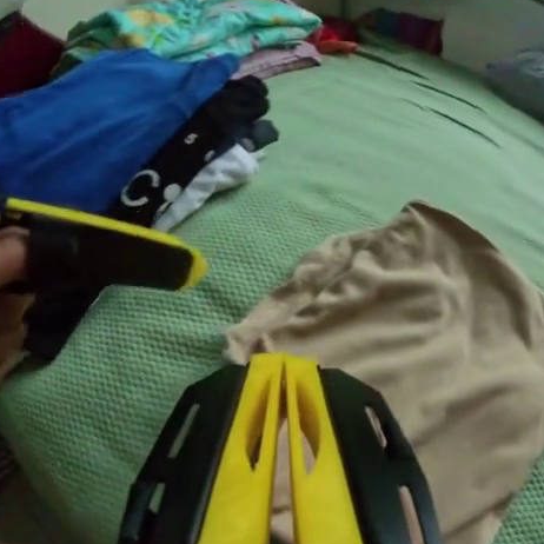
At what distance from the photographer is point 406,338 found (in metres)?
0.307

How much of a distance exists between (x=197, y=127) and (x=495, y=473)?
0.499m

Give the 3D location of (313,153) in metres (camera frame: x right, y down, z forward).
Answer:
(0.072, -0.215, 0.589)

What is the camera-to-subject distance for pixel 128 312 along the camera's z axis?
0.380m

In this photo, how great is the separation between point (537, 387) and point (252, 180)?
471mm

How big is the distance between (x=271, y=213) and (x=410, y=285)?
21.6cm

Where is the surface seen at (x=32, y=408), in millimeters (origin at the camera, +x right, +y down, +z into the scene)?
(-298, 143, 318)

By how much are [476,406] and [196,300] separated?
0.328 meters

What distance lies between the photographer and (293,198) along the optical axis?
484 mm

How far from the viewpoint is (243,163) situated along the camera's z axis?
1.609 ft

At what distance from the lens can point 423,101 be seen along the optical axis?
888 millimetres

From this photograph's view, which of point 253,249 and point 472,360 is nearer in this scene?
point 472,360

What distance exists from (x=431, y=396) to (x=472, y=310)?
12.4cm

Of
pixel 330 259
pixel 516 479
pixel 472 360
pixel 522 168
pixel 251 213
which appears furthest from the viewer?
pixel 522 168

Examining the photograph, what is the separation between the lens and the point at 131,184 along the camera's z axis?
383 mm

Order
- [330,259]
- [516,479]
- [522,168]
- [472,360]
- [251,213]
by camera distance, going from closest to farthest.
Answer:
[516,479], [472,360], [330,259], [251,213], [522,168]

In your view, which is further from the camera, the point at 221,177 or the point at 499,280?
the point at 221,177

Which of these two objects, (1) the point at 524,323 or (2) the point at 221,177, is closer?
(1) the point at 524,323

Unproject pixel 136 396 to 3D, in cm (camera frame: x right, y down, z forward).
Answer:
(-14.8, 12.5, 31.8)

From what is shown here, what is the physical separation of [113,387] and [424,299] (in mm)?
351

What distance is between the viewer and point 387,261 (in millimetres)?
349

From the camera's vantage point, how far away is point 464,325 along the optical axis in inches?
12.75

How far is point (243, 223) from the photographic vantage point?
0.450 m
